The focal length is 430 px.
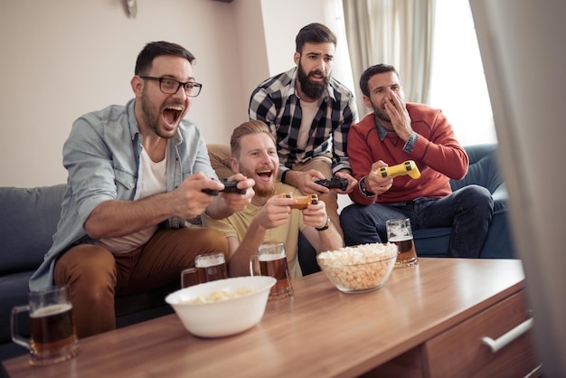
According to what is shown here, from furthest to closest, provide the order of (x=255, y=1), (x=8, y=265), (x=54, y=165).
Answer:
(x=255, y=1) > (x=54, y=165) > (x=8, y=265)

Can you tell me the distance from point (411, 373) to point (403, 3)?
3143mm

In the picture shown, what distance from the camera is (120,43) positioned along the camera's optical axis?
3236mm

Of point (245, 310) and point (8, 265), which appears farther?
point (8, 265)

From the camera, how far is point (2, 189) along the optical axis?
224cm

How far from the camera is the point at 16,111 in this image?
2.78 meters

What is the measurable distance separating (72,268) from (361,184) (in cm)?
129

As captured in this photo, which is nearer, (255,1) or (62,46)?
(62,46)

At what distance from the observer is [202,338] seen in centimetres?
85

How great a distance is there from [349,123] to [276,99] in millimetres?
445

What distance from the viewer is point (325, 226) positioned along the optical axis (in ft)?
4.85

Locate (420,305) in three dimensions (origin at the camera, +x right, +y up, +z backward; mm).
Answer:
(280, -236, -866)

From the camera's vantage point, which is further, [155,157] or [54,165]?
[54,165]

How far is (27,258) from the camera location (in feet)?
6.97

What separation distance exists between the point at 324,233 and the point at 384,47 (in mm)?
2395

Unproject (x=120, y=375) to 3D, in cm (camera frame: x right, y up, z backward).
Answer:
(-27, -31, -71)

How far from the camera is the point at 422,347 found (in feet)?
2.39

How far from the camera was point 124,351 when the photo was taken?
0.84 m

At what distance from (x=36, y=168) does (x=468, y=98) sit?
3015 millimetres

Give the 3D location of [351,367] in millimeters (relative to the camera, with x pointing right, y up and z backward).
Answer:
(100, -262, -625)

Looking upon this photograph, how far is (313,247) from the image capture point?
181cm

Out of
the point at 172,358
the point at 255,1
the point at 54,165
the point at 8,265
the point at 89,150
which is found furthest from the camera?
the point at 255,1

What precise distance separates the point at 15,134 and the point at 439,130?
262cm
